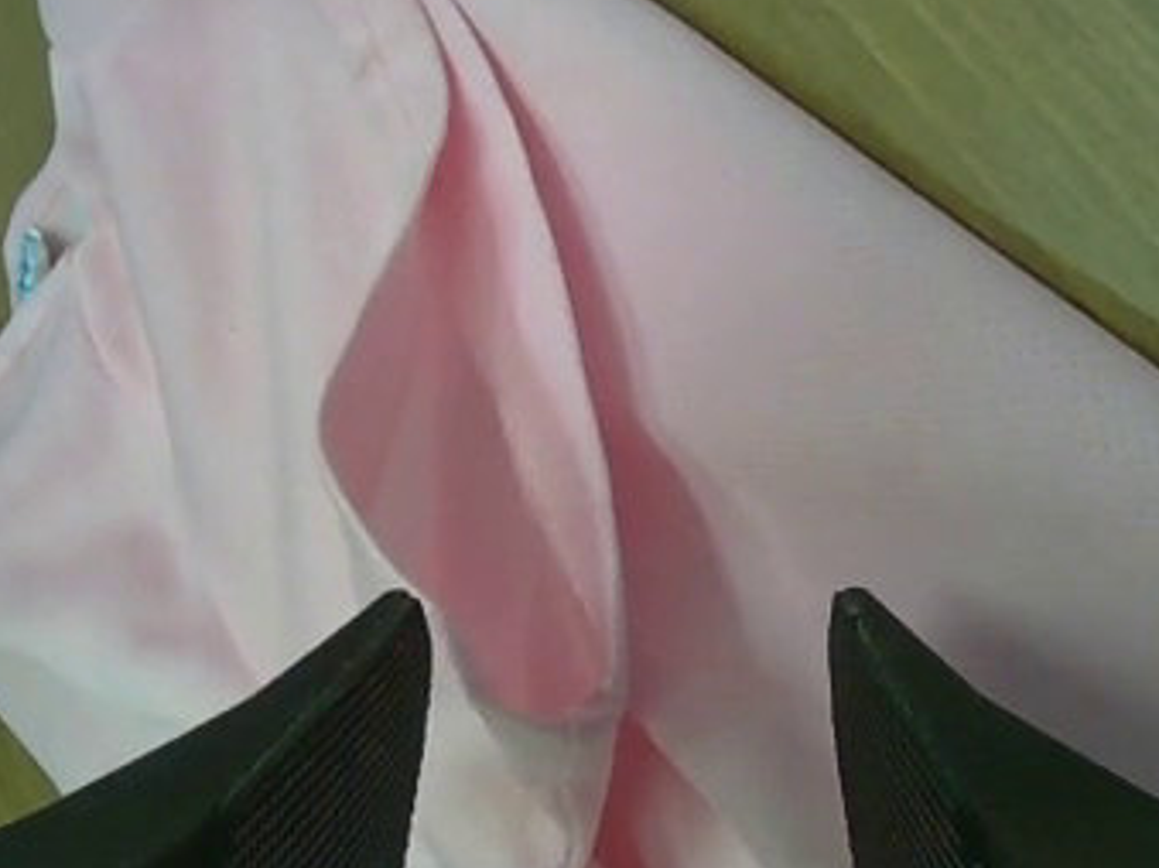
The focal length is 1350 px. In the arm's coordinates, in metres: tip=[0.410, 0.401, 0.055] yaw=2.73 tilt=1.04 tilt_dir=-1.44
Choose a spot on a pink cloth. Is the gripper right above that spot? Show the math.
Pink cloth: at (456, 292)
Spot straight below the gripper: (781, 590)
Offset right in the image ≈ -0.046 m
Offset up in the image ≈ 0.040 m
Image right, in the arm's axes = (cos(yaw), sin(yaw)) = (cos(2.73), sin(2.73)) = (-0.916, 0.400)
Image up, in the arm's axes = (-sin(yaw), cos(yaw)) = (-0.400, -0.916)
Move = offset right · image right + offset up · image up = -0.046 · (-0.916, 0.400) + 0.040 · (-0.400, -0.916) = (0.026, -0.055) m
Goal = tip + move = (0.410, 0.401) + (0.026, -0.055) = (0.436, 0.346) m
Distance to move = √(0.026² + (-0.055)²) = 0.061 m
Lined up (within 0.02 m)? 0.061 ≥ 0.02, so no
